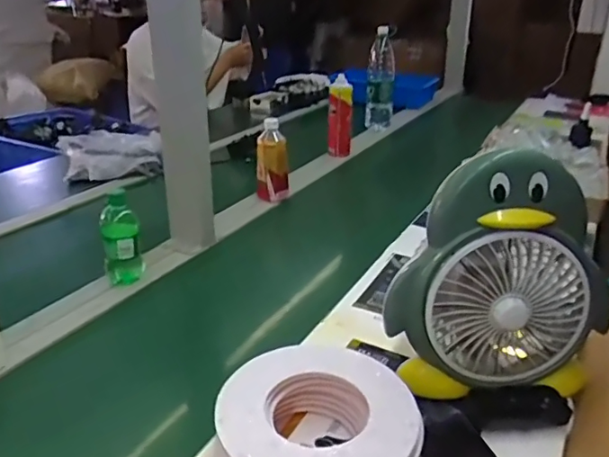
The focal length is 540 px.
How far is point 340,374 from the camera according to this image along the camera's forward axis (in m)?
0.575

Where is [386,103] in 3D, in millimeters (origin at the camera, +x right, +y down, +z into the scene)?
(284, -435, 1875)

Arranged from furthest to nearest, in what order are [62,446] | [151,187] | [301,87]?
[301,87]
[151,187]
[62,446]

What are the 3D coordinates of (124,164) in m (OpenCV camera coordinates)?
(-0.446, -0.159, 1.340)

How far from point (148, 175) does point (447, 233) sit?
97.6cm

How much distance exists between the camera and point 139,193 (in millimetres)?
1408

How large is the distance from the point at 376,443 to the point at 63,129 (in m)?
1.808

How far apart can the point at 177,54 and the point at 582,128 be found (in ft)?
4.445

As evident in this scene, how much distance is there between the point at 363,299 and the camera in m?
0.866

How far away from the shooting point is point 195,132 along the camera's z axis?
0.966 m

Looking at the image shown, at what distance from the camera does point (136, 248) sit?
89.3cm

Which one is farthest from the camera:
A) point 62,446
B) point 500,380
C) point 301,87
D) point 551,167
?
point 301,87

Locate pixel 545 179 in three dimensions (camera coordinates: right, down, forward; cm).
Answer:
(26.1, -5.3, 58.4)

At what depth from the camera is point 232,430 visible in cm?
49.9

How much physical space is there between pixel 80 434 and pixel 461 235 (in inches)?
31.63

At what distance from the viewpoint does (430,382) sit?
657mm

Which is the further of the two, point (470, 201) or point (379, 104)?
point (379, 104)

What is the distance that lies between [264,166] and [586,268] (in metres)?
0.763

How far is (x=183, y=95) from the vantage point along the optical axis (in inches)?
37.10

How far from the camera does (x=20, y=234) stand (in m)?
1.238

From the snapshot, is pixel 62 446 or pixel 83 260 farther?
pixel 83 260

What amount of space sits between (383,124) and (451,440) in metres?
1.468
